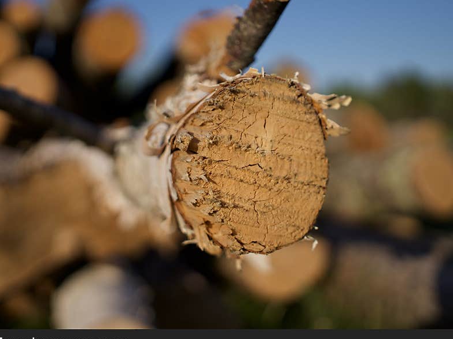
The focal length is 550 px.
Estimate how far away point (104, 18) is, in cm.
67.2
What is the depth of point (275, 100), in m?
0.28
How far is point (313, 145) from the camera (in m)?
0.28
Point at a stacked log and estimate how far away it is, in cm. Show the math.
Position in the image: (281, 271)
Edge pixels: (231, 280), (328, 260)
Size in the image = sqrt((328 - 231)^2 + (280 - 260)^2) = 99 px
Real size: about 11.6 cm
Distance from the camera = focal length * real size / size in the image = 550 * 11.6 / 99 = 64.4 cm
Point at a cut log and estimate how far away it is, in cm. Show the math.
Position in the image: (250, 166)
Edge pixels: (229, 249), (273, 76)
Size in the image = sqrt((273 - 229)^2 + (249 - 76)^2) = 179 px
Real size: about 8.9 cm
Distance from the camera = focal length * real size / size in the image = 550 * 8.9 / 179 = 27.3 cm
